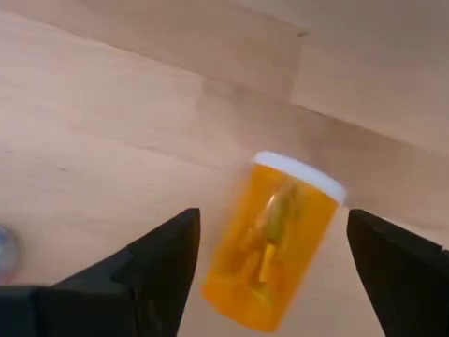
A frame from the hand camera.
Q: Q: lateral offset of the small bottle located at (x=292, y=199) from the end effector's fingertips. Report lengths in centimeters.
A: 0.8 centimetres right
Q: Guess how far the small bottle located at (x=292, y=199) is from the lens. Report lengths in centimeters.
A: 13.4 centimetres
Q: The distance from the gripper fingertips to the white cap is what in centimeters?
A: 5.2 centimetres
